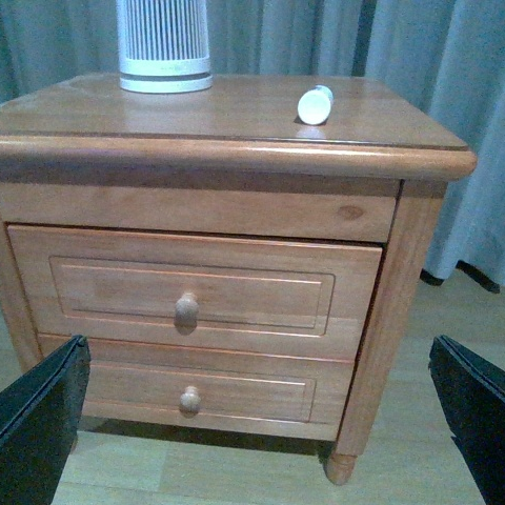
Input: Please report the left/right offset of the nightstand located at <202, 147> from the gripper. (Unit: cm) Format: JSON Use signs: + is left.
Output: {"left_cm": 2.6}
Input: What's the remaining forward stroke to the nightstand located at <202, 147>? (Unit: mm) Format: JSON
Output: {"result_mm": 269}
